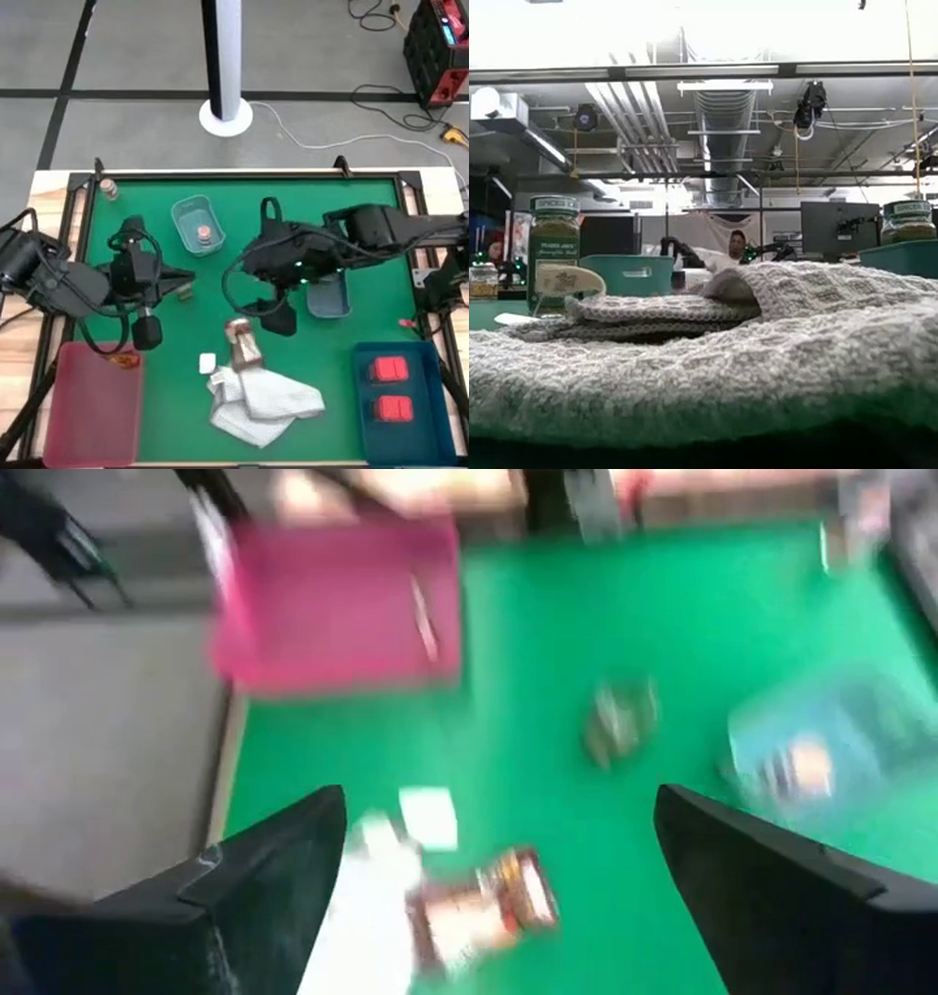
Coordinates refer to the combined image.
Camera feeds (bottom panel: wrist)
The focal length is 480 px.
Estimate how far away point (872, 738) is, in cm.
42.5
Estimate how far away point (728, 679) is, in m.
0.479
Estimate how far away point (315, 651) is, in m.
0.525
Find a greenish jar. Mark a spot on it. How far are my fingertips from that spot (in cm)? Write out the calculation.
Where the fingertips would meet: at (512, 809), depth ≈ 10.9 cm
Greenish jar: at (616, 725), depth ≈ 37.0 cm
Forward = object depth - fingertip depth = 37.0 - 10.9 = 26.1 cm
Right of the fingertips ≈ 10.6 cm
Down from the fingertips ≈ -2.0 cm
Distance = sqrt(forward^2 + right^2 + down^2) = sqrt(26.1^2 + 10.6^2 + (-2.0)^2) = 28.2 cm
